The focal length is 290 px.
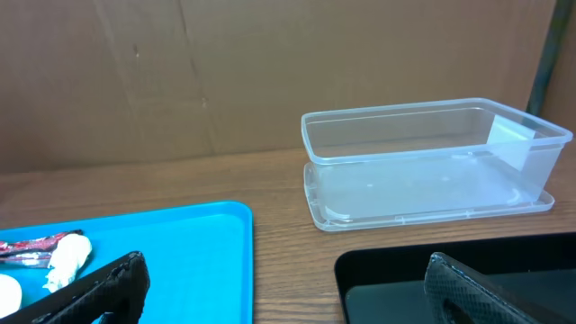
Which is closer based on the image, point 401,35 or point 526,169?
point 526,169

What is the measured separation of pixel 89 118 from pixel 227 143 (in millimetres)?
288

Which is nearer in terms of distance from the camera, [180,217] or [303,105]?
[180,217]

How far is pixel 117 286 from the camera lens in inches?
3.09

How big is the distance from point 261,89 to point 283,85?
4.5 cm

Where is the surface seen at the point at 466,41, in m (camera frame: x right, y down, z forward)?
(0.339, -0.223, 0.541)

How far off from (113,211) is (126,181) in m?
0.110

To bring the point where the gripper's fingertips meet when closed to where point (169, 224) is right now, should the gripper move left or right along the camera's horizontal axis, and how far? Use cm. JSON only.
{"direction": "left", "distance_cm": 17.0}

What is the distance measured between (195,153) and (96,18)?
303 mm

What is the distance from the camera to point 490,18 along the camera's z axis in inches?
20.63

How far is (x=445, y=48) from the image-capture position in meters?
0.547

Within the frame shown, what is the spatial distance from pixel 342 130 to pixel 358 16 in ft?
0.683

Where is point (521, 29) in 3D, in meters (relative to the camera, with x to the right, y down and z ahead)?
(0.435, -0.243, 0.533)

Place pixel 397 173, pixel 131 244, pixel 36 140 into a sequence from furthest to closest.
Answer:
pixel 36 140
pixel 131 244
pixel 397 173

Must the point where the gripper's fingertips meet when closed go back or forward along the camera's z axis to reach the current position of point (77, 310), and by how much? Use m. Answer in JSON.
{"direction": "back", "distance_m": 0.030}

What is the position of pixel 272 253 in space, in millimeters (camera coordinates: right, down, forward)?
(-16, 115, 361)

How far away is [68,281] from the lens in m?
0.332

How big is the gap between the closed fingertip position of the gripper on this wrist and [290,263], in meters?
0.263

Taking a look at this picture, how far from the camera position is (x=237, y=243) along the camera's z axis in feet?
1.243

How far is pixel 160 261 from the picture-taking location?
36.3cm

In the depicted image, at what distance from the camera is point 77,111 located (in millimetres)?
594

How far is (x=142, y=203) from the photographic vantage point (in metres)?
0.494

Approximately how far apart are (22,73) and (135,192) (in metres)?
0.326

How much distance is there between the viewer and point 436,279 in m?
0.088

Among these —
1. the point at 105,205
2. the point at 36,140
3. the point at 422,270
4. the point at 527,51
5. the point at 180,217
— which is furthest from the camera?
the point at 36,140

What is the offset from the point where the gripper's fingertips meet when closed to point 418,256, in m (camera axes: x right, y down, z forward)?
(0.133, 0.061, 0.197)
